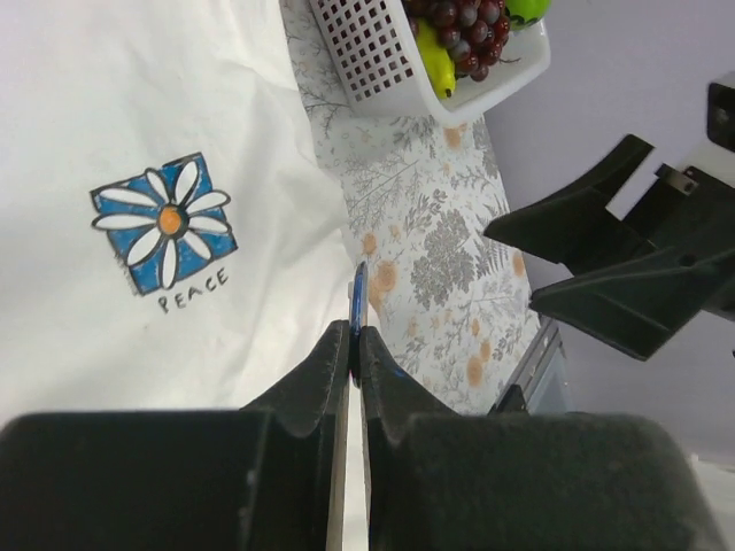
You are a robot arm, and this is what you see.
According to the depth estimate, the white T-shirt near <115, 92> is 10 inches from the camera.
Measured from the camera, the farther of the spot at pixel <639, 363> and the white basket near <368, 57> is the spot at pixel <639, 363>.
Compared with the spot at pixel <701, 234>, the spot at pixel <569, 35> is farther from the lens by 14 inches.
